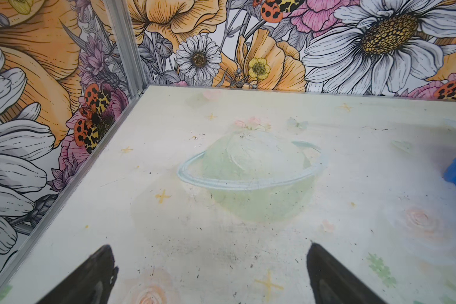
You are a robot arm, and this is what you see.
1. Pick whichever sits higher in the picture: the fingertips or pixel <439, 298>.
the fingertips
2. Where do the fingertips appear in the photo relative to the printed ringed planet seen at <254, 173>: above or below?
below
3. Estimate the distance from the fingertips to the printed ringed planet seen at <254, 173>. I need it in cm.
26.0 cm
